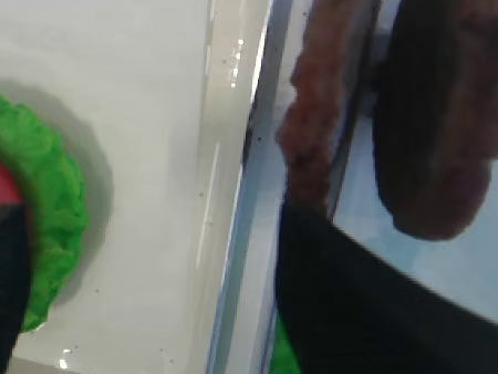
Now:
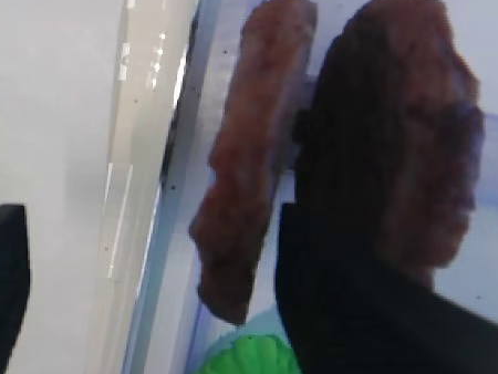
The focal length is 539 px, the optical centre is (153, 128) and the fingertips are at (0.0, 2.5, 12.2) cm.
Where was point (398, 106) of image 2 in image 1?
[454, 27]
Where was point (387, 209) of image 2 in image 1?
[446, 111]
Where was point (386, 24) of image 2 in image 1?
out of view
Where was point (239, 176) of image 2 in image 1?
[316, 89]
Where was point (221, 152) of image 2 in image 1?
[301, 71]
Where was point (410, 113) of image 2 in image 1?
[462, 27]
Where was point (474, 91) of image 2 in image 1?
out of view
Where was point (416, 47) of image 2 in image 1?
out of view
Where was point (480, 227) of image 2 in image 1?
out of view
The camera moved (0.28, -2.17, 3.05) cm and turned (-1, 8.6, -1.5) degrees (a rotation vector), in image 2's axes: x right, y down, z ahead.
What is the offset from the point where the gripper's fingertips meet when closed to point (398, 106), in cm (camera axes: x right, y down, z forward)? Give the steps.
Match in image 1: (454, 27)
Lens distortion: small
Without the rotation = (454, 27) rotated by (1, -8.6, 1.5) degrees = (359, 31)
Parallax in y = 31 - 106 = -75 px
Pixels from centre = 31 - 128 = -97 px
Depth = (focal length · move down - pixels from centre · move ahead) / parallax = (539 · (-2.17) - (-97) · 3.05) / (-75) = (-1169.63 - (-295.85)) / (-75) = -873.78 / (-75) = 11.7 cm
Right of the camera = (x - centre x) · depth / focal length = (398 - 153) · 11.7 / 539 = 5.3 cm
Down from the camera = (y - centre y) · depth / focal length = (106 - 128) · 11.7 / 539 = -0.5 cm
Offset = (right, down, depth) - fingertips = (5.3, -0.5, 11.7) - (0.0, 2.5, 12.2) = (5.3, -3.0, -0.5) cm
Would closing now pinch that exact spot? no
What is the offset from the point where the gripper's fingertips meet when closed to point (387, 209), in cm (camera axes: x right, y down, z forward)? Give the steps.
Match in image 1: (446, 111)
Lens distortion: small
Without the rotation = (446, 111) rotated by (1, -8.6, 1.5) degrees = (349, 109)
Parallax in y = 109 - 209 = -100 px
Pixels from centre = 109 - 128 = -19 px
Depth = (focal length · move down - pixels from centre · move ahead) / parallax = (539 · (-2.17) - (-19) · 3.05) / (-100) = (-1169.63 - (-57.95)) / (-100) = -1111.68 / (-100) = 11.1 cm
Right of the camera = (x - centre x) · depth / focal length = (387 - 153) · 11.1 / 539 = 4.8 cm
Down from the camera = (y - centre y) · depth / focal length = (209 - 128) · 11.1 / 539 = 1.7 cm
Offset = (right, down, depth) - fingertips = (4.8, 1.7, 11.1) - (0.0, 2.5, 12.2) = (4.8, -0.8, -1.1) cm
Would closing now pinch that exact spot? maybe
